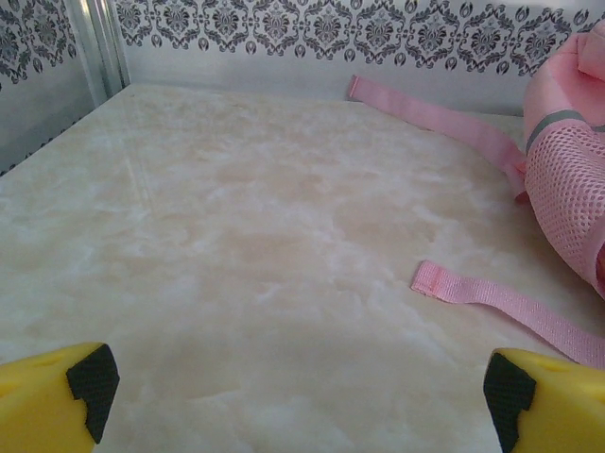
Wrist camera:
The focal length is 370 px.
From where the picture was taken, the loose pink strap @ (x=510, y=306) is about 208 mm away.
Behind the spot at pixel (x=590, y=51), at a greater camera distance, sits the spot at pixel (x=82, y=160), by 68 mm.
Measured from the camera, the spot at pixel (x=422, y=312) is 202 mm away.
